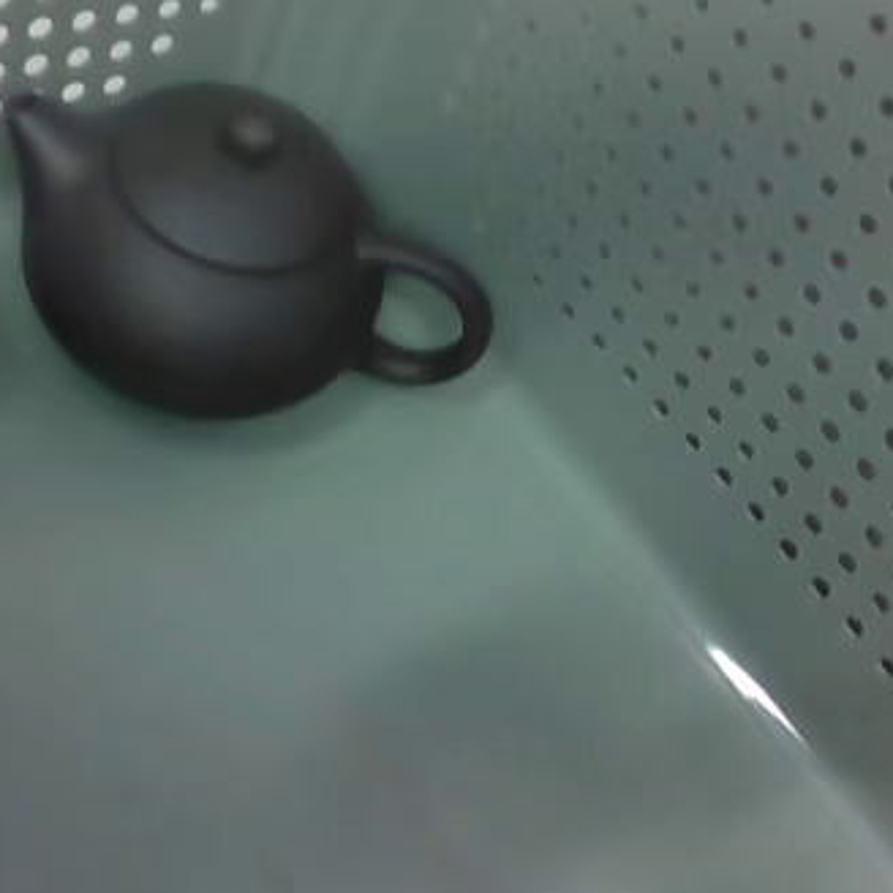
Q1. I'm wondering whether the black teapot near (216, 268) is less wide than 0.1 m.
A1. Yep

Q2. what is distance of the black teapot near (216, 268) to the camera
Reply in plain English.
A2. It's 0.325 m away.

